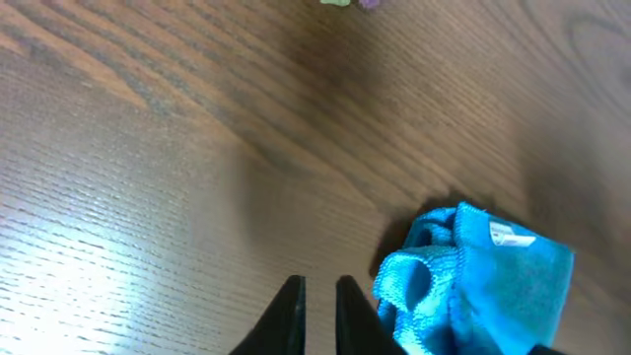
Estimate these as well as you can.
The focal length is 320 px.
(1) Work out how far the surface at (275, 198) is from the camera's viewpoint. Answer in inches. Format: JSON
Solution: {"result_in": 8}
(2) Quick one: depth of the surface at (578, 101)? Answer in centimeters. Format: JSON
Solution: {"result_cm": 31}
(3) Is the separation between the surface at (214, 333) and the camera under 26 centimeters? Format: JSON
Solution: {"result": true}
